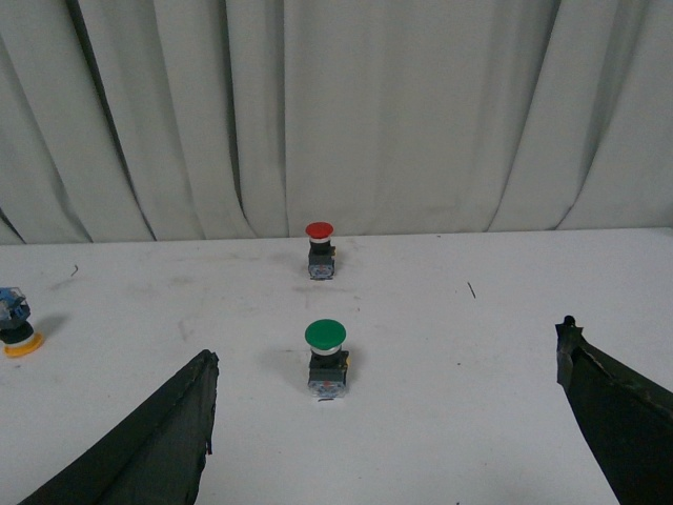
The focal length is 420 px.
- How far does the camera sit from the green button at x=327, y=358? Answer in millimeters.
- Around 390 millimeters.
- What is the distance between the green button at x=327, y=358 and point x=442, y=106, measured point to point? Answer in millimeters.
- Estimated: 383 millimeters.
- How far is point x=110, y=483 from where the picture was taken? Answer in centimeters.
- About 6.1 centimeters from the camera.
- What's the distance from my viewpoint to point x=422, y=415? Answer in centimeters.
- About 39.7 centimeters from the camera.
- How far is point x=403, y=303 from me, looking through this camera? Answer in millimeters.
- It's 549 millimeters away.
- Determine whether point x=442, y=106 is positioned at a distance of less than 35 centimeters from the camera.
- no
